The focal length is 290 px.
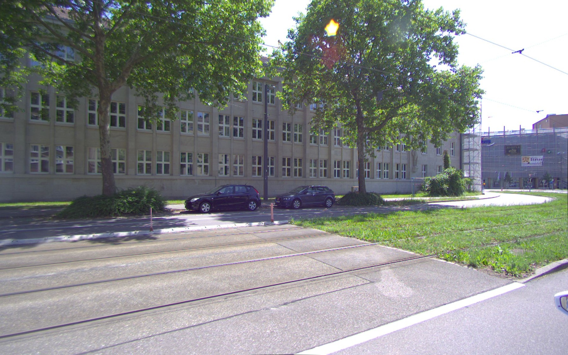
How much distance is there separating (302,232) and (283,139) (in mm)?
22241

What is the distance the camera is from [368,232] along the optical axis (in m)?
8.11

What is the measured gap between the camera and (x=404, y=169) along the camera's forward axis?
129ft

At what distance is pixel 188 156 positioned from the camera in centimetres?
3065

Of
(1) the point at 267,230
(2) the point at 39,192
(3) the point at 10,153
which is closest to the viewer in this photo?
(1) the point at 267,230

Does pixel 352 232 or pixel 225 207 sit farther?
pixel 225 207

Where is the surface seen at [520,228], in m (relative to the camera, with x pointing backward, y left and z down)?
(-9.20, -7.40, 1.49)

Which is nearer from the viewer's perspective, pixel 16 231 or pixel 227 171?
pixel 16 231

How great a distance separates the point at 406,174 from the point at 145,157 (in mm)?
31534

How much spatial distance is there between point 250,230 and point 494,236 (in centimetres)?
670

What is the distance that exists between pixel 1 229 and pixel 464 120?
1033 inches

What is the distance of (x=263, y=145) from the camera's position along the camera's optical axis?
94.0 feet

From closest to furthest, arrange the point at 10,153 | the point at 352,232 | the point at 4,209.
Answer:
the point at 352,232, the point at 4,209, the point at 10,153

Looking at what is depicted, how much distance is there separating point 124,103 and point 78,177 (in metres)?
6.35

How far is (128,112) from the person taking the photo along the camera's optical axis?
22727 mm

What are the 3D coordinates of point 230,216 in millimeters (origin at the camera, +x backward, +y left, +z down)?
(-12768, 2465, 1563)

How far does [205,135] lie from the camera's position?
25.8 m

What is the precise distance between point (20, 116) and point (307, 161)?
2327 centimetres

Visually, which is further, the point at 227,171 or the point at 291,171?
the point at 291,171

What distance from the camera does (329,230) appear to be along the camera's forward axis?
8.74 metres

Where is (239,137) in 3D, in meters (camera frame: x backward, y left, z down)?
(-27.47, 4.42, -3.85)

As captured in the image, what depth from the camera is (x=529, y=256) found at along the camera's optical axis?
552 cm

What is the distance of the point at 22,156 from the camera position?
19.7 m
